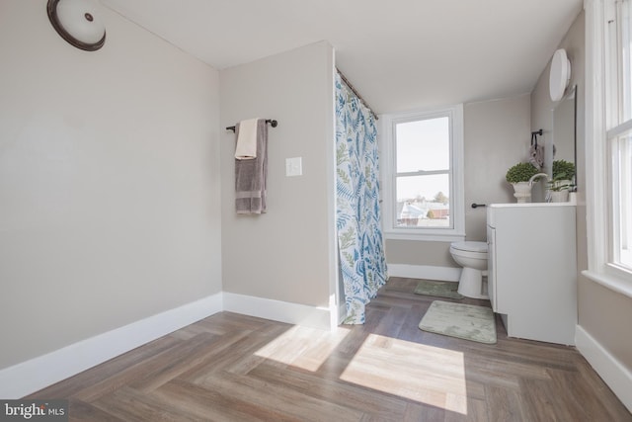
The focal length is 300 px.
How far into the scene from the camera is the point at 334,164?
2.13m

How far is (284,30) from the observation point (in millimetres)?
1952

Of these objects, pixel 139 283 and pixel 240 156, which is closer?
pixel 139 283

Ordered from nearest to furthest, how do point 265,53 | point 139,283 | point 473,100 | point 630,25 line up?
point 630,25
point 139,283
point 265,53
point 473,100

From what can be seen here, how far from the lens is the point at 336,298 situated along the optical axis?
216cm

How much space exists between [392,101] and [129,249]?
9.11 ft

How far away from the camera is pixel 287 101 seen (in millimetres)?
2217

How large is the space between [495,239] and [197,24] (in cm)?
236

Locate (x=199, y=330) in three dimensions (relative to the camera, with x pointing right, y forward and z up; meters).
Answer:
(-0.82, 2.12, -0.85)

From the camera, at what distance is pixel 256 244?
2.38 m

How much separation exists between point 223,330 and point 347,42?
86.8 inches

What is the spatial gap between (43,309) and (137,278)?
1.57 feet

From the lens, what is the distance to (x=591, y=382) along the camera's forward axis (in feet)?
4.69

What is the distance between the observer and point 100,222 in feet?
5.60

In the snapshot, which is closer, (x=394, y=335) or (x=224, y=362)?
(x=224, y=362)

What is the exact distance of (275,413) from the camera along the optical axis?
4.09 feet

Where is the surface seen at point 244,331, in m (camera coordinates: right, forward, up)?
(-0.50, 2.09, -0.84)

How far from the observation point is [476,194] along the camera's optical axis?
3.24 m

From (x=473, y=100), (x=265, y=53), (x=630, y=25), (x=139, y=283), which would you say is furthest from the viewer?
(x=473, y=100)

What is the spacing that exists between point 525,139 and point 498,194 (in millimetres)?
594

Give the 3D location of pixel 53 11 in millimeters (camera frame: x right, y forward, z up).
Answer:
(-1309, 1491, 996)

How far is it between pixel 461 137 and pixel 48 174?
3500mm

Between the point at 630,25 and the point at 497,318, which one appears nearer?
the point at 630,25
